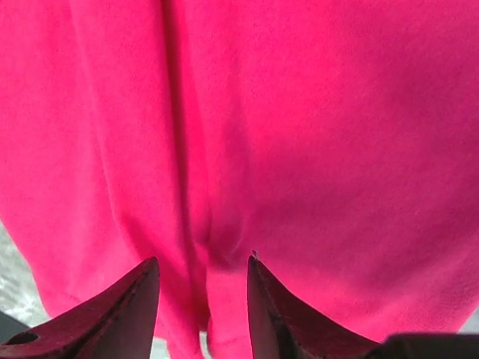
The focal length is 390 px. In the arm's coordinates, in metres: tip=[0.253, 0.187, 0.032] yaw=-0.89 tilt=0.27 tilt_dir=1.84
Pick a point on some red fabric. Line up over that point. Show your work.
Red fabric: at (331, 129)
Going straight down, the gripper lands at: (208, 247)
Offset right in the picture ≈ 0.038 m
Offset up in the picture ≈ 0.056 m
Picture right, in the arm's axes = (cos(yaw), sin(yaw)) = (cos(-0.89), sin(-0.89)) = (0.629, -0.777)
Picture up, in the arm's axes = (-sin(yaw), cos(yaw)) = (0.777, 0.629)
Move = offset right × picture right + offset up × picture up = 0.038 × (0.629, -0.777) + 0.056 × (0.777, 0.629) = (0.067, 0.006) m
Target = tip + move = (0.253, 0.187) + (0.067, 0.006) = (0.320, 0.193) m
Length of the move = √(0.067² + 0.006²) = 0.067 m
Already lined up (within 0.02 m)? 0.067 ≥ 0.02, so no
